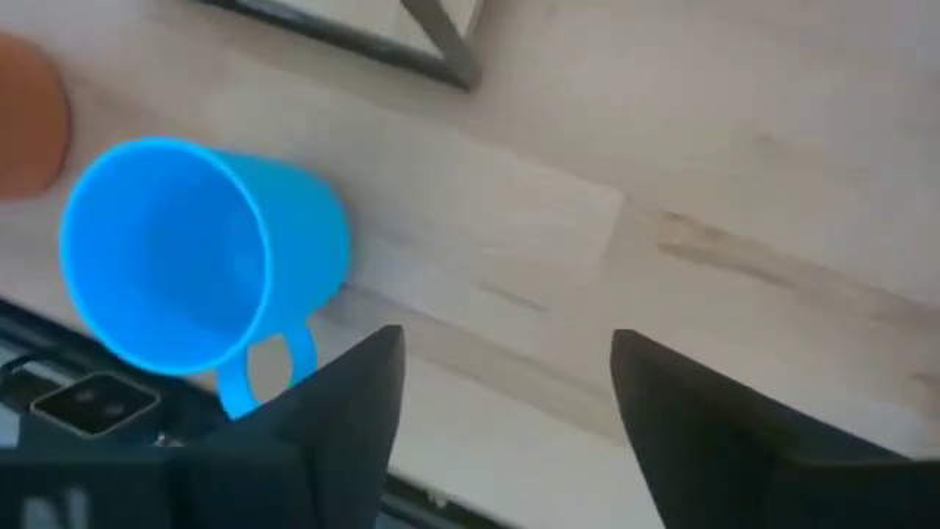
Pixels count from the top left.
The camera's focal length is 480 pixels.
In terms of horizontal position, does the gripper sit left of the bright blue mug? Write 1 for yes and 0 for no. 0
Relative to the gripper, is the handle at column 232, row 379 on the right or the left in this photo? left
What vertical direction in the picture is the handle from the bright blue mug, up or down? down
